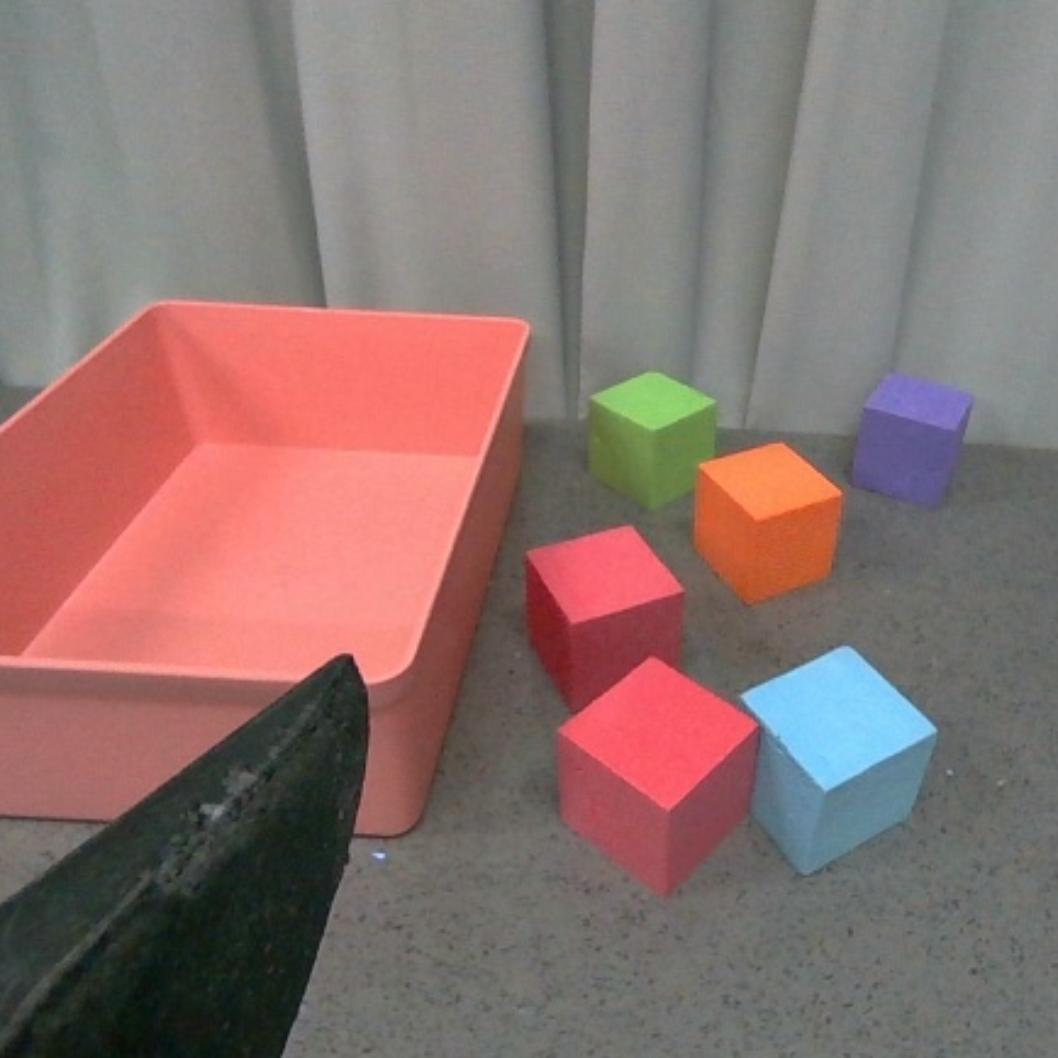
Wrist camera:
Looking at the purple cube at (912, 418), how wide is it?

~65 mm

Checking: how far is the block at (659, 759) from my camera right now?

~384 mm

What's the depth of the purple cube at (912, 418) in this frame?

~633 mm

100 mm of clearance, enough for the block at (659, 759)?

Yep

